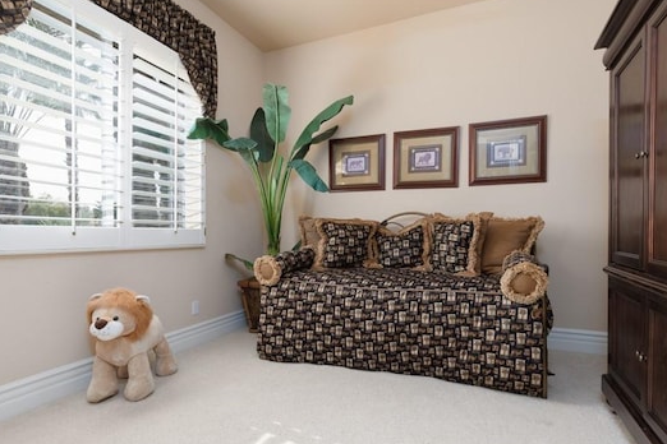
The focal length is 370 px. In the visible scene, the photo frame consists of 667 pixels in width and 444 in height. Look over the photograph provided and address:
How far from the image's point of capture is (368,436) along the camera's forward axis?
5.05 ft

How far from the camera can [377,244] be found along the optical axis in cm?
309

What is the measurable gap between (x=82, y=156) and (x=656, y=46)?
2.73m

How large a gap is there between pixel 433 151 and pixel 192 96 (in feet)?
6.73

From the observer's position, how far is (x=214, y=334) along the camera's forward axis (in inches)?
119

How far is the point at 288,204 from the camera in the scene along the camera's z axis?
380 centimetres

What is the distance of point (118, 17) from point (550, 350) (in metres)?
3.80

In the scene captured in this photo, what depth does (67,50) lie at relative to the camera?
2.00m

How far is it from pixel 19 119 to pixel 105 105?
1.66 ft

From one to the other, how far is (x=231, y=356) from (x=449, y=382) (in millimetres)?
1468

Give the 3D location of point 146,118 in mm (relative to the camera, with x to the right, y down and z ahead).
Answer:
(-1283, -708, 2506)

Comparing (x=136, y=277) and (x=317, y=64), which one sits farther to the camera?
(x=317, y=64)

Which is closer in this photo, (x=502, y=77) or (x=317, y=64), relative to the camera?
(x=502, y=77)

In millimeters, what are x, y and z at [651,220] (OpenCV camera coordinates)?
(1202, -4, 1435)

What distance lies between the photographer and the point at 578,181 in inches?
111

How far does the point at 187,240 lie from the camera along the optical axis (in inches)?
110

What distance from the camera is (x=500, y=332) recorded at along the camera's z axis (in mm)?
2015

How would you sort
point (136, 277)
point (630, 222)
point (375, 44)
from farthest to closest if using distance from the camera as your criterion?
point (375, 44)
point (136, 277)
point (630, 222)

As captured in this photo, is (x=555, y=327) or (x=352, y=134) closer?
(x=555, y=327)

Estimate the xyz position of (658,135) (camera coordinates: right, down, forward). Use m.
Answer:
(1.19, -0.31, 1.40)

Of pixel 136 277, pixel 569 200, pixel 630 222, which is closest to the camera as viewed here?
pixel 630 222

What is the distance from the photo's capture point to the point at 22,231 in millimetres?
1768

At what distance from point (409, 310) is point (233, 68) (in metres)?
2.70
